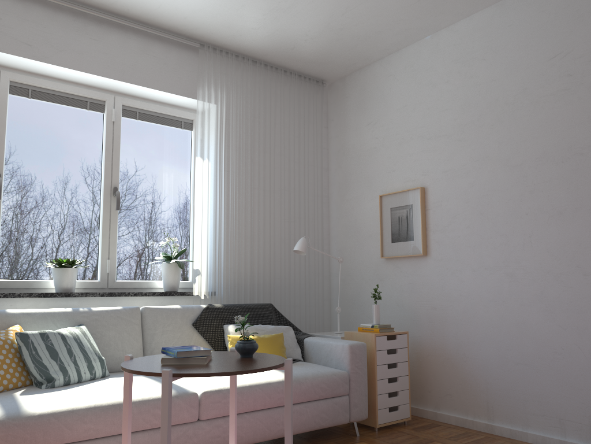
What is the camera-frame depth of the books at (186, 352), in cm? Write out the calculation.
Opposite edges: (161, 352), (211, 350)
Physical span across the line of sight ≈ 18.9 cm
Span in the image = sqrt((211 - 161)^2 + (352 - 350)^2) = 50 px
Focal length ≈ 510 px
Distance = focal length * physical span / span in the image = 510 * 18.9 / 50 = 192.8 cm
